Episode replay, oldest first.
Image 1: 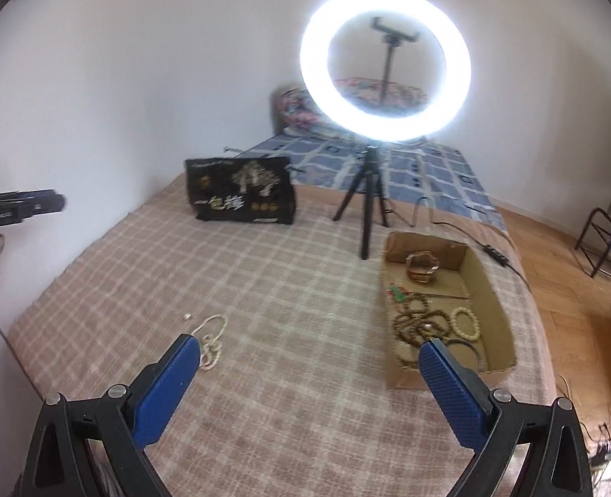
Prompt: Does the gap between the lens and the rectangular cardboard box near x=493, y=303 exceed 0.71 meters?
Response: no

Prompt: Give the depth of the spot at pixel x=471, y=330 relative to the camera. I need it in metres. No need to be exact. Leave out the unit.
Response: 0.33

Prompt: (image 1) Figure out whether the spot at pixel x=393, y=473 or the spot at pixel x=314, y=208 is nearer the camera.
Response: spot at pixel x=393, y=473

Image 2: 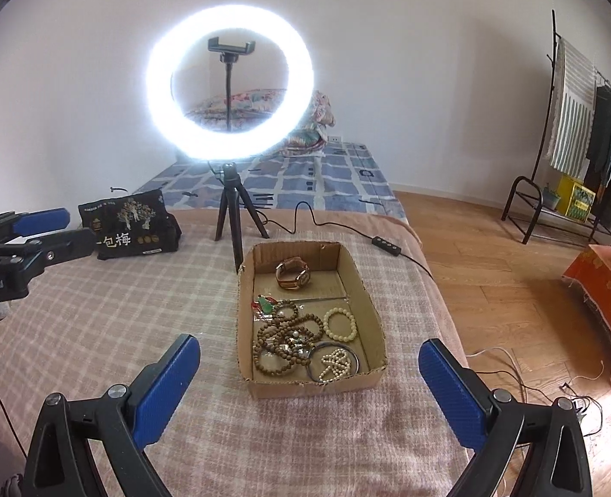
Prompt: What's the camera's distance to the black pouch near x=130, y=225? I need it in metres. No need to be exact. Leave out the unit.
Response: 0.48

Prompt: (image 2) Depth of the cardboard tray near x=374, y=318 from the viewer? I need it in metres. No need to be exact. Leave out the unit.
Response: 0.33

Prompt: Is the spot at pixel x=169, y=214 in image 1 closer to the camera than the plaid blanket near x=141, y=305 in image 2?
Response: no

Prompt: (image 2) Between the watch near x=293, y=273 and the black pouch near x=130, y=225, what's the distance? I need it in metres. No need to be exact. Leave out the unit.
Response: 0.37

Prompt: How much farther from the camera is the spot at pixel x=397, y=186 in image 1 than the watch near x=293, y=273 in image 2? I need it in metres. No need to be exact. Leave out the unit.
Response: 0.31

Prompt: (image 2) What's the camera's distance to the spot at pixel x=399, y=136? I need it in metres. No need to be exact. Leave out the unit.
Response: 1.55

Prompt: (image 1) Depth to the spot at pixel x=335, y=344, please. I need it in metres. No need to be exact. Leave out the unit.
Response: 0.33

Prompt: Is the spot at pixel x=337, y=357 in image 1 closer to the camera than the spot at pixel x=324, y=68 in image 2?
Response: yes

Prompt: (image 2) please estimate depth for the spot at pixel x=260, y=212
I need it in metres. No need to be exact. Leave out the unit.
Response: 0.68

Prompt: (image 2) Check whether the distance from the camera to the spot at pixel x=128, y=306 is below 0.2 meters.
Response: no

